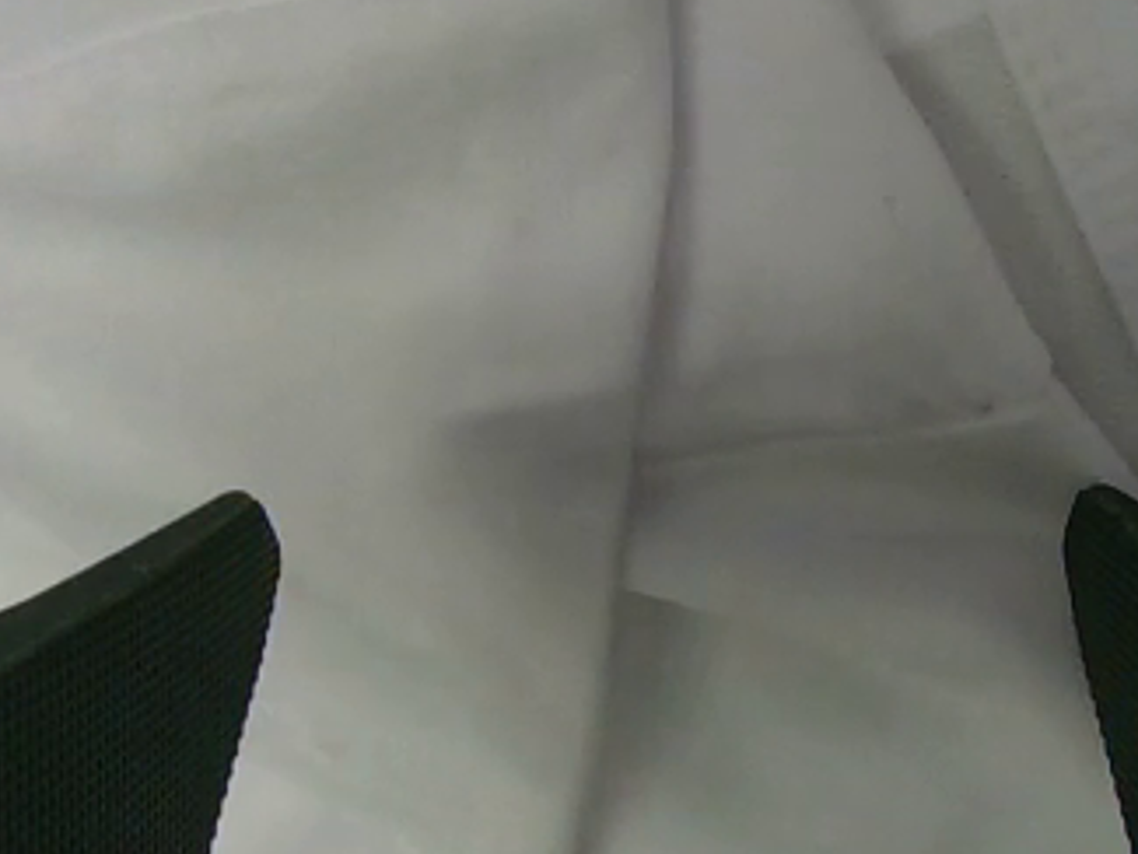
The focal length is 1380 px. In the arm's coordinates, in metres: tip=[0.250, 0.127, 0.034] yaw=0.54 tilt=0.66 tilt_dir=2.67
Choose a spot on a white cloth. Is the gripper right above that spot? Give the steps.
White cloth: at (446, 22)
Spot straight below the gripper: (726, 459)
Gap right in the picture ≈ -0.030 m
Gap up in the picture ≈ 0.052 m
Picture right, in the arm's axes = (cos(yaw), sin(yaw)) = (cos(0.54), sin(0.54)) = (0.858, 0.514)
Picture up, in the arm's axes = (-sin(yaw), cos(yaw)) = (-0.514, 0.858)
Move = gap right × picture right + gap up × picture up = -0.030 × (0.858, 0.514) + 0.052 × (-0.514, 0.858) = (-0.052, 0.029) m
Goal = tip + move = (0.250, 0.127) + (-0.052, 0.029) = (0.198, 0.156) m
Distance to move = √((-0.052)² + 0.029²) = 0.060 m
Lined up (within 0.02 m)? 0.060 ≥ 0.02, so no
